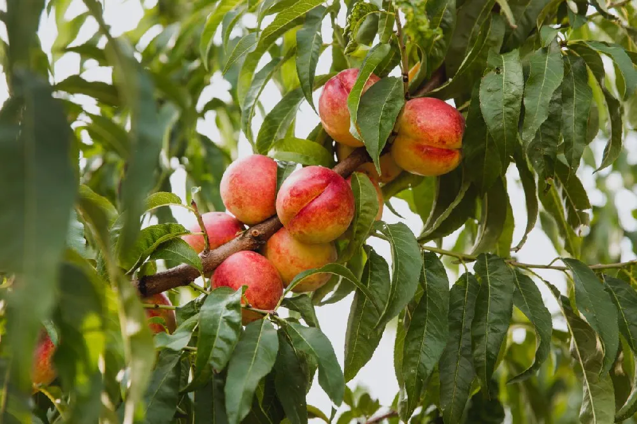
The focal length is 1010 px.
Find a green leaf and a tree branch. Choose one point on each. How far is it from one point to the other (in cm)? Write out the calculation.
Green leaf: at (425, 332), depth ≈ 80.0 cm
Tree branch: at (234, 244), depth ≈ 86.4 cm
Difference across the image ≈ 17.0 cm
Depth difference = 86.4 - 80.0 = 6.4 cm
Total distance = √(difference across the image² + depth difference²) = √(17.0² + 6.4²) = 18.2 cm
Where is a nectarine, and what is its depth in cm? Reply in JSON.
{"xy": [339, 106], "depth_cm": 86.6}
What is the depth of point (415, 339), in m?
0.799
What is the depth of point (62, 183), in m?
0.531
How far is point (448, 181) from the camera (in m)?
0.933
